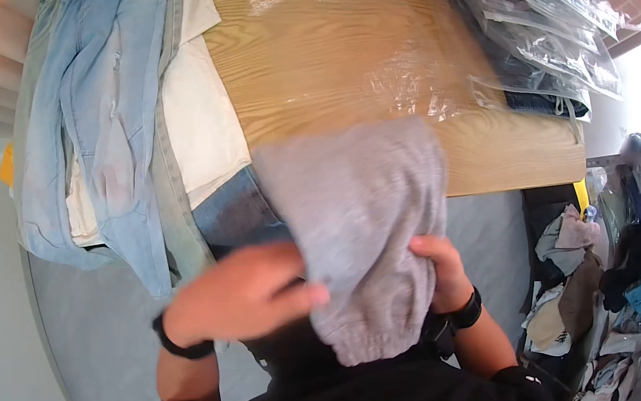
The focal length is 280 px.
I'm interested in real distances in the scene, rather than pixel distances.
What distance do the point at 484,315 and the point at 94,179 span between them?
572 millimetres

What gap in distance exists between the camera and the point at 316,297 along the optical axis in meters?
0.206

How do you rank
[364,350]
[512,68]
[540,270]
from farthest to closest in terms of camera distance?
[540,270], [512,68], [364,350]

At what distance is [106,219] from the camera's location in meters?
0.299

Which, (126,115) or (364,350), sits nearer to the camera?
(364,350)

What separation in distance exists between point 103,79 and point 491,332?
0.689 meters

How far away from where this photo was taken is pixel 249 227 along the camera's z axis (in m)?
0.350

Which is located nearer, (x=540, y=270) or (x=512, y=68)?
(x=512, y=68)

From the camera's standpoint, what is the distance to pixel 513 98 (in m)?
0.335

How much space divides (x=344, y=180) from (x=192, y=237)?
0.755 ft

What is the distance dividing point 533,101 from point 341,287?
422 mm

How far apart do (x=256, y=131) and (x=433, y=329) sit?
1.088 feet

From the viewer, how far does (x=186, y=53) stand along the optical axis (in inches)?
13.09

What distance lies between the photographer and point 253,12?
13.42 inches

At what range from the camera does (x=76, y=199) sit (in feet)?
1.074

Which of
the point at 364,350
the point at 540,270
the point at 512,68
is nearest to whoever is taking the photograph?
the point at 364,350

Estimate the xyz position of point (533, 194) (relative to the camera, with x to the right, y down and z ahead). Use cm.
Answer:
(96.8, -3.5, 99.8)

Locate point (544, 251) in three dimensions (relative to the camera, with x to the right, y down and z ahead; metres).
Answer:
(0.981, 0.205, 0.910)

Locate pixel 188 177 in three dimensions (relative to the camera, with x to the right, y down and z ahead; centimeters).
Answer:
(-17.0, -3.1, 33.6)

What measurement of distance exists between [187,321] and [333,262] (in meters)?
0.135

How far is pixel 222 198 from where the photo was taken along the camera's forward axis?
13.45 inches

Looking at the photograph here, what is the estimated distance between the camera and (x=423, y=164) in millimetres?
253
